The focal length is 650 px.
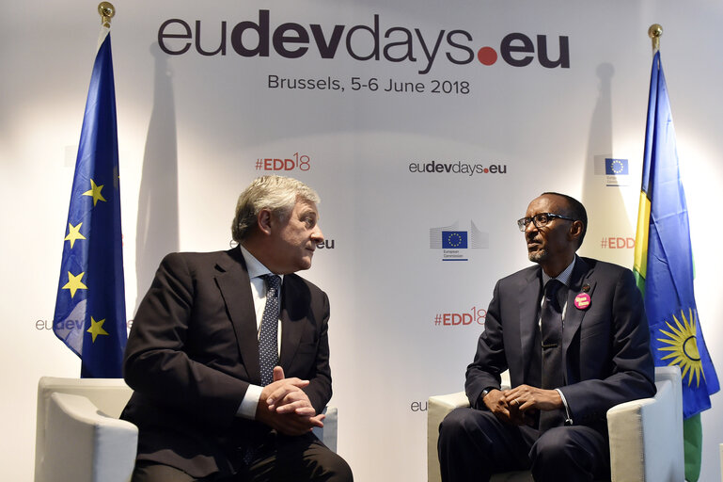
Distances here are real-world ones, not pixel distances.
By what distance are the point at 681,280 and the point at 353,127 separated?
216cm

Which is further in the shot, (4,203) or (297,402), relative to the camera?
(4,203)

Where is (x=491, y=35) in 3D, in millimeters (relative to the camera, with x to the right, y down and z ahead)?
(861, -1363, 4336)

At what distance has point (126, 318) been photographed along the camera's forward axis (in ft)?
12.1

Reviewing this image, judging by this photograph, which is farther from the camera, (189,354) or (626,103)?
(626,103)

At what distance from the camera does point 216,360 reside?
7.38ft

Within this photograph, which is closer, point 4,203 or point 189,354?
point 189,354

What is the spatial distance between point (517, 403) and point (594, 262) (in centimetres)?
80

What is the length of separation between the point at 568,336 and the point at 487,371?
17.7 inches

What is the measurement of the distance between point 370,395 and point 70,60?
2.74 m

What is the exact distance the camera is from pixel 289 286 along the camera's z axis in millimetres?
2545

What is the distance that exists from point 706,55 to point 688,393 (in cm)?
233

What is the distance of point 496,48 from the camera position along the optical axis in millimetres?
4328

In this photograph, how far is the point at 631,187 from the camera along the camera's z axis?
14.2ft

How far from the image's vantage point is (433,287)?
4.11m

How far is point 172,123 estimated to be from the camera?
13.1 ft

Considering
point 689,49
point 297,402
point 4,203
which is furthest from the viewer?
point 689,49

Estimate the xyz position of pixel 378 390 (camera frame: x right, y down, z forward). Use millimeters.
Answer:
(104, 912, 4000)

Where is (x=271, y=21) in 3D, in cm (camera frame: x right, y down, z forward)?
(-57, -139, 414)

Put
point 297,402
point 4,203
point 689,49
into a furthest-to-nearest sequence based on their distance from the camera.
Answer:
point 689,49 > point 4,203 > point 297,402

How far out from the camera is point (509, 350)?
287 centimetres

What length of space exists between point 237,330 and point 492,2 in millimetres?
3123

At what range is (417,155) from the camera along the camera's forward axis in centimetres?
415
